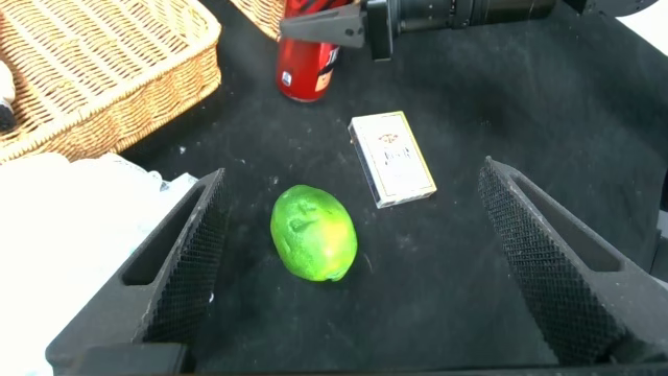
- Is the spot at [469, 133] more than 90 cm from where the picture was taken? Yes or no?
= No
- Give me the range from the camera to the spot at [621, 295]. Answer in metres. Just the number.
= 0.070
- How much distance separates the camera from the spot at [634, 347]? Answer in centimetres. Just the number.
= 6.3
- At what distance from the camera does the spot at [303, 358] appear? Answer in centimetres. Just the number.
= 26.6
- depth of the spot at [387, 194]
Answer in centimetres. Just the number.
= 32.6
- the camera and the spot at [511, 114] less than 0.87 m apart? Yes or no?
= Yes
